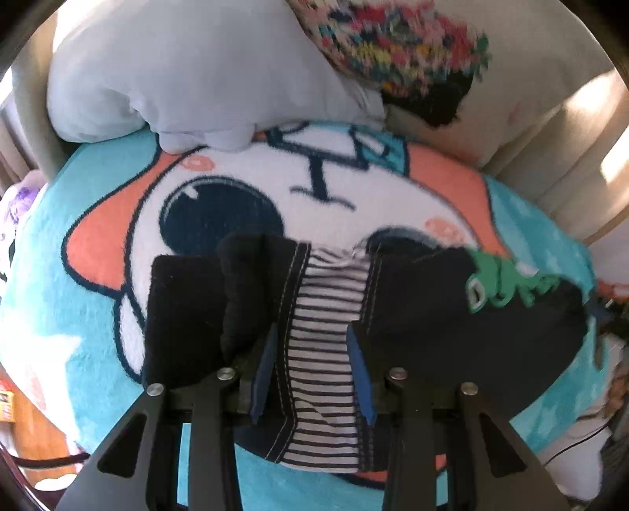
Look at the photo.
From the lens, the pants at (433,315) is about 6.0 inches away.
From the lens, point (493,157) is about 10.5 inches away.
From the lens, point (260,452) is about 4.1 inches away.
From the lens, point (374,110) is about 8.9 inches away.
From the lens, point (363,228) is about 7.4 inches away.
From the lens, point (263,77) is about 6.2 inches away.
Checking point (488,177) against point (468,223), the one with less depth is point (468,223).
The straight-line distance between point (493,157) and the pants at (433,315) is 11.8 inches.
